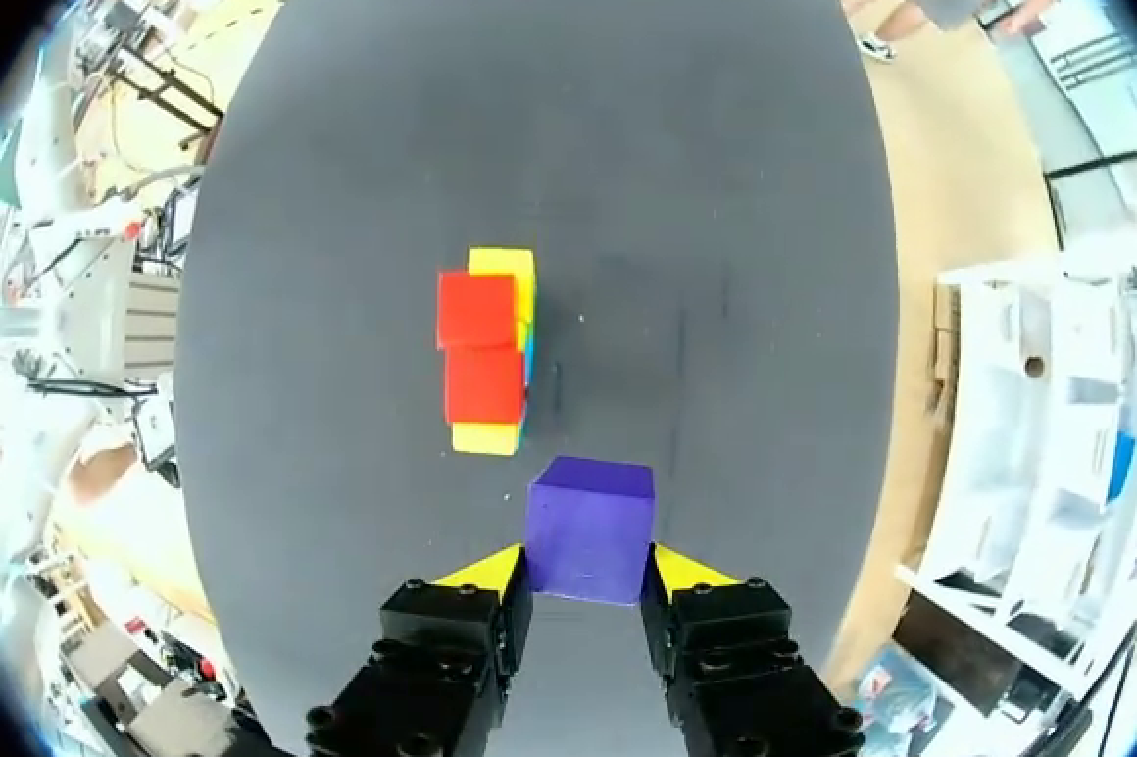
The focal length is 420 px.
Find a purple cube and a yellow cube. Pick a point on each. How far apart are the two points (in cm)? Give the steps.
Purple cube: at (591, 506), depth ≈ 9.3 cm
Yellow cube: at (473, 438), depth ≈ 18.7 cm
Offset in the image plane ≈ 5.8 cm
Depth offset = 18.7 - 9.3 = 9.4 cm
Total distance = √(offset in the image plane² + depth offset²) = √(5.8² + 9.4²) = 11.0 cm
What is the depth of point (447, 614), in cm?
6.7
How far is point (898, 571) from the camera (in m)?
1.181
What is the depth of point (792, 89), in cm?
27.3
